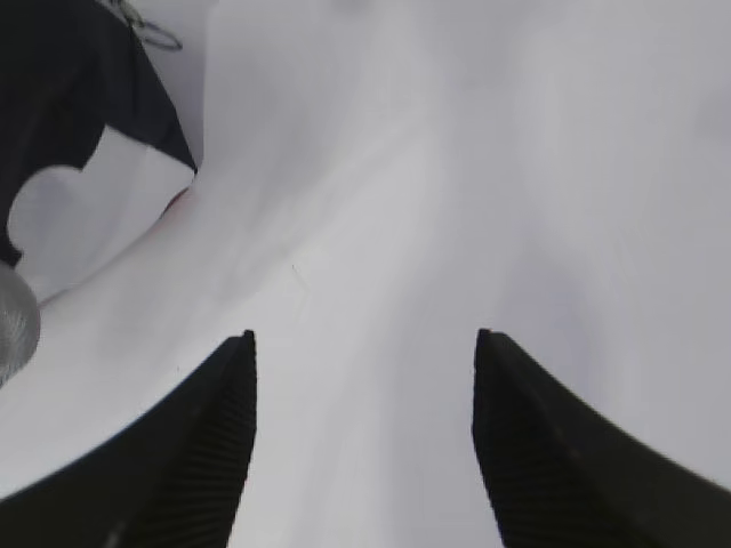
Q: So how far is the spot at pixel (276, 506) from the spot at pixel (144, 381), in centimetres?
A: ~11.3 cm.
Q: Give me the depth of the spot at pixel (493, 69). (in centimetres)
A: ~36.5 cm.
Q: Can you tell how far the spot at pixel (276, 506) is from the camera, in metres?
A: ~0.352 m.
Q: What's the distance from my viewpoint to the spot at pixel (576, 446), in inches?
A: ~3.0 in.
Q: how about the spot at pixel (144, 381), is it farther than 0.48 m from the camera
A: No.
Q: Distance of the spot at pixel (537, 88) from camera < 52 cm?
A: Yes.
